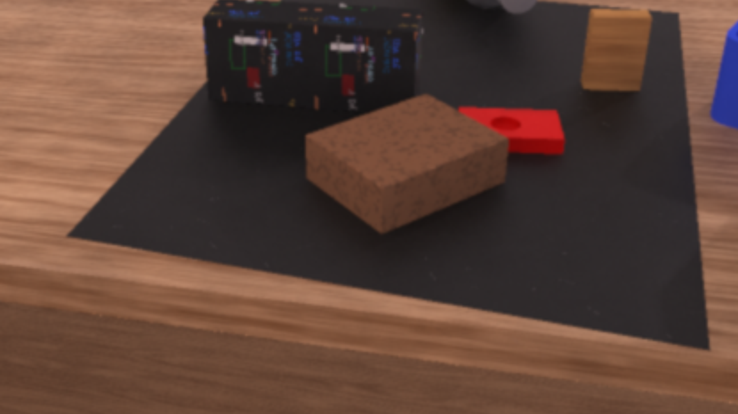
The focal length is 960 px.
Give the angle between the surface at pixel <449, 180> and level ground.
around 90°
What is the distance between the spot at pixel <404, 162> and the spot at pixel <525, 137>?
around 10 centimetres
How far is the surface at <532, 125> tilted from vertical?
around 90°
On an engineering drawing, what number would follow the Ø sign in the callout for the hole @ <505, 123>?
around 2 centimetres
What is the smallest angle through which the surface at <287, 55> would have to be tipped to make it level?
around 90°
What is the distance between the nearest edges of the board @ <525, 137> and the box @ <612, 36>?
around 6 centimetres
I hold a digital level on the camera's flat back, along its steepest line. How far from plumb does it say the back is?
around 33°
